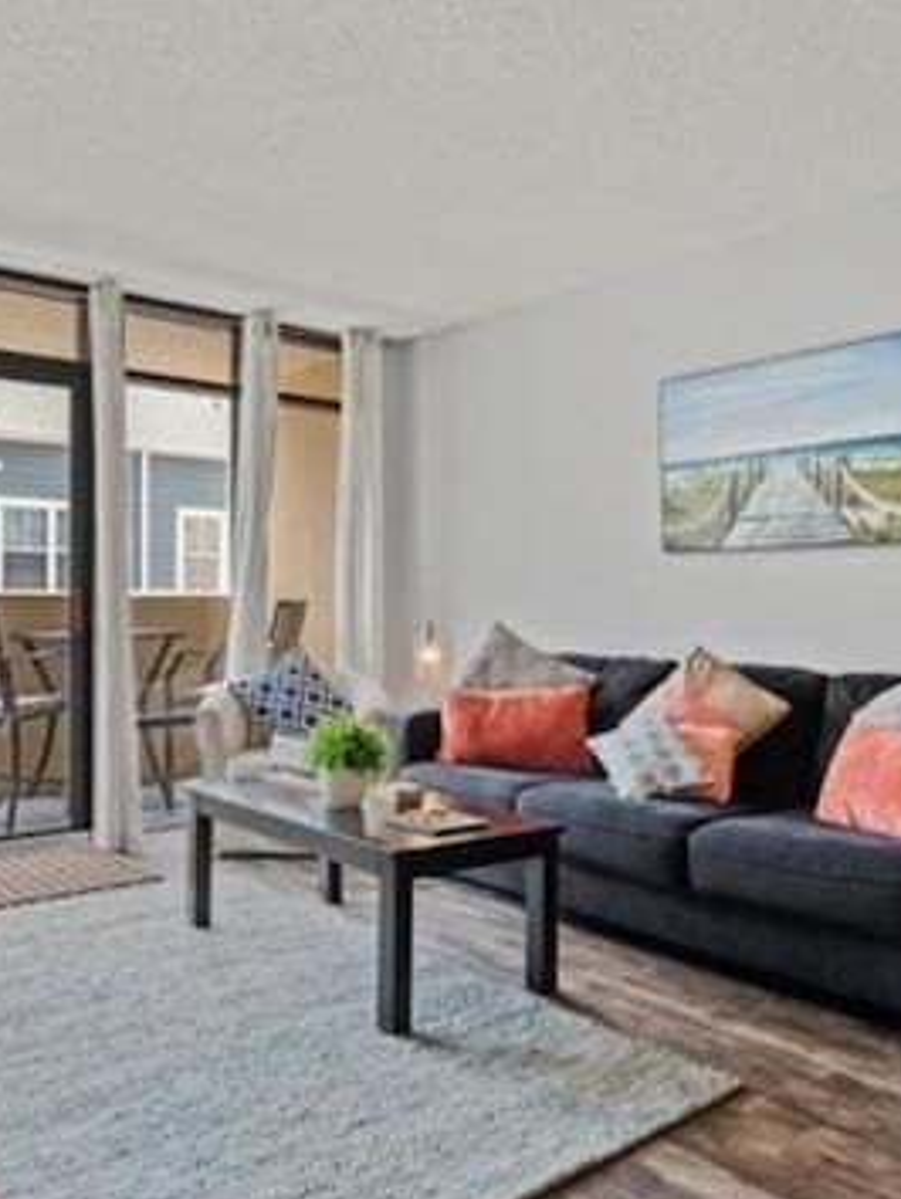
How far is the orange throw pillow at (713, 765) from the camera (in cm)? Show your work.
Edge pixels: (708, 723), (708, 801)
Actual size ≈ 25.0 cm
Size in pixels = 801 - 723 = 78 px
Focal length ≈ 1090 px
Distance from the camera = focal length · actual size / size in pixels = 1090 · 25.0 / 78 = 349.4 cm
